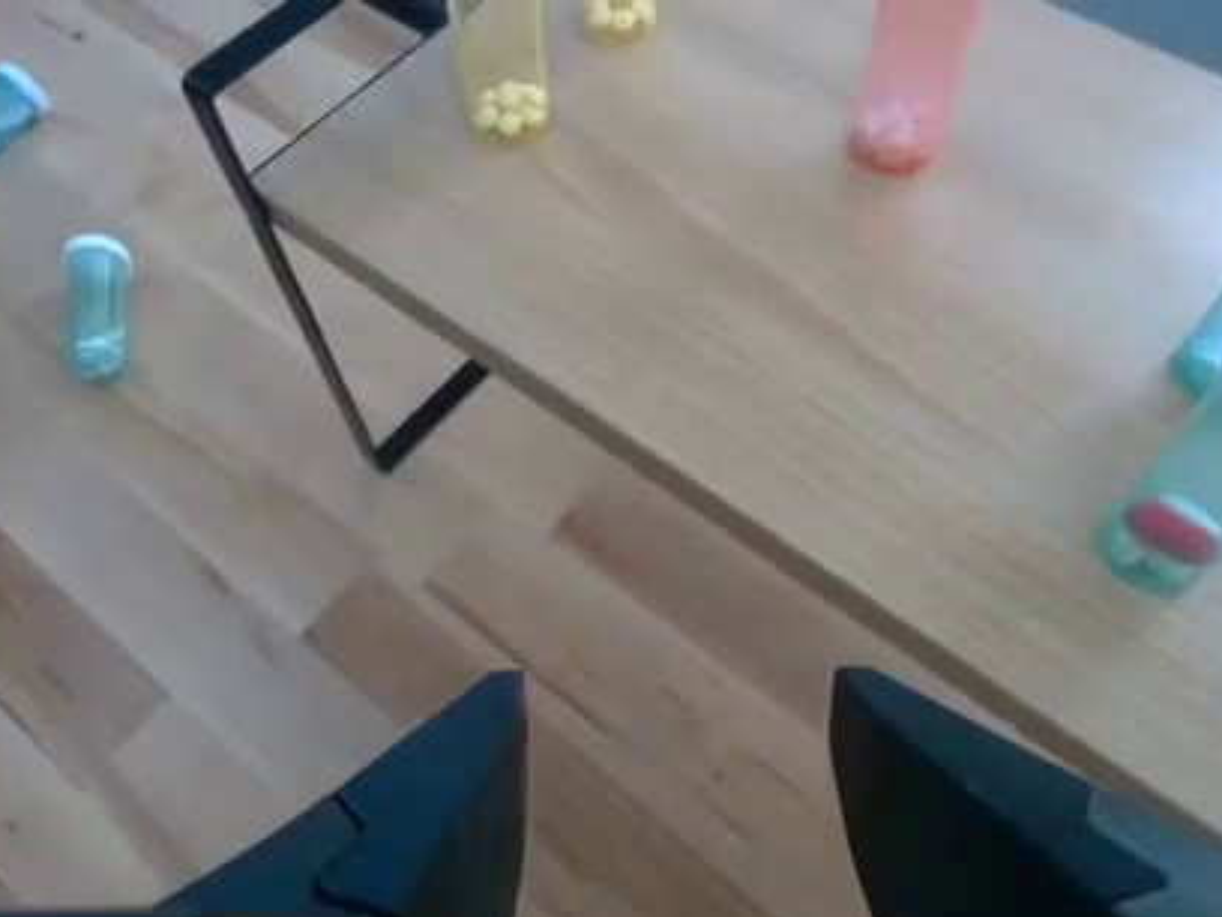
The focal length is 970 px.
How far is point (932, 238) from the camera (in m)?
0.248
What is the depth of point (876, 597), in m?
0.203
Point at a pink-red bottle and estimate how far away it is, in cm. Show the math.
Location: (920, 64)
Opposite edges: (866, 73), (954, 92)
Span in pixels = sqrt((954 - 866)^2 + (92 - 73)^2) = 90 px
Physical span: about 2.2 cm
Distance = focal length * physical span / span in pixels = 970 * 2.2 / 90 = 23.7 cm
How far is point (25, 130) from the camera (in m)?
0.487
